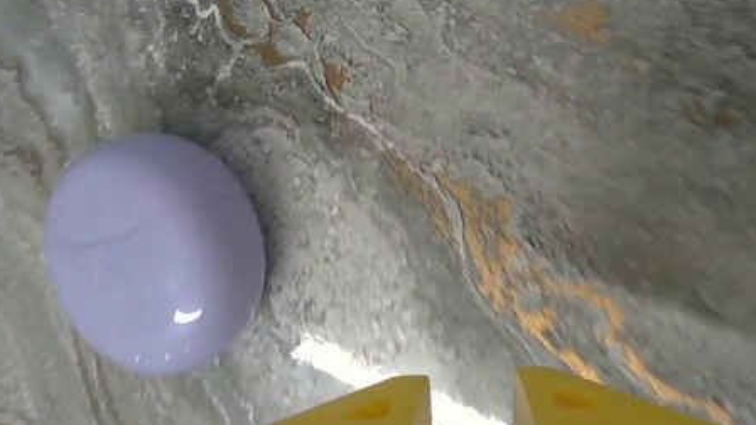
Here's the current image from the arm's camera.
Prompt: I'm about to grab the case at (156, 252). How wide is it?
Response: ~44 mm

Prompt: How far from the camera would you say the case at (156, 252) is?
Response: ~123 mm

